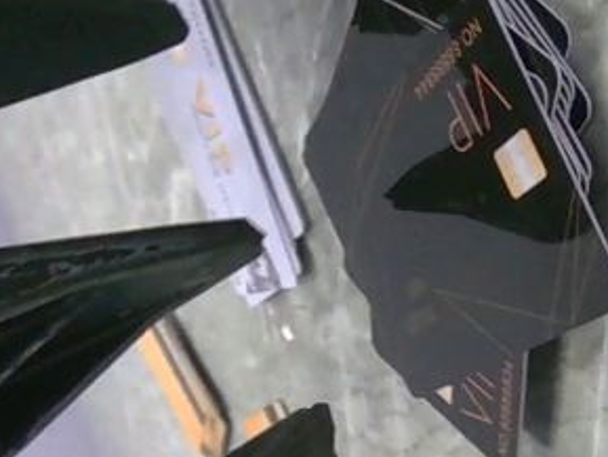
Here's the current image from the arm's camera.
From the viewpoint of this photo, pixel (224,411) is 39.7 cm away.
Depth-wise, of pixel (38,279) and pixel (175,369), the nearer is pixel (38,279).
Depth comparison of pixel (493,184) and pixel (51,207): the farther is pixel (51,207).
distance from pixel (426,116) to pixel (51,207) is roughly 45.1 cm
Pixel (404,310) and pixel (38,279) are 6.9 cm apart.
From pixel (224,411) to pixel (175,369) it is 3.5 cm.
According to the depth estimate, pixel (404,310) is 19.5 cm from the camera.
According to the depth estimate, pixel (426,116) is 16.7 cm from the camera.
